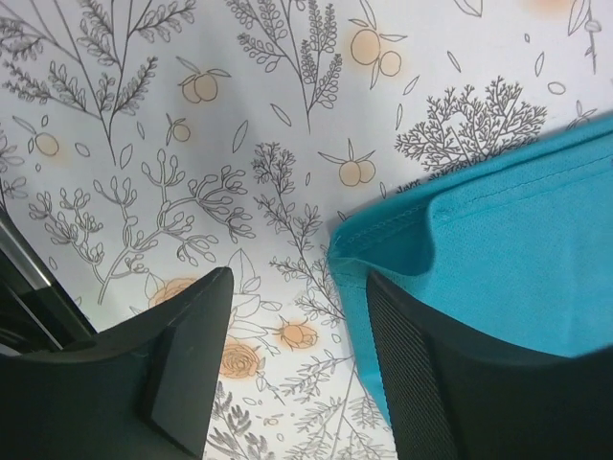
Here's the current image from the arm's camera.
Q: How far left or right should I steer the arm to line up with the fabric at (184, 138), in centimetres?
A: left by 4.5 centimetres
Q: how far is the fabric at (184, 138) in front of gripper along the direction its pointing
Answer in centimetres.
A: about 4.2 centimetres
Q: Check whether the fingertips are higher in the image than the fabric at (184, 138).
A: no
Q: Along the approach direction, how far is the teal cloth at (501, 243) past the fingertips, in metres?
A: about 0.024 metres
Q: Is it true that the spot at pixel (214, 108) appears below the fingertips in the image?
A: no
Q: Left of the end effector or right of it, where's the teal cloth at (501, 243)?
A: right
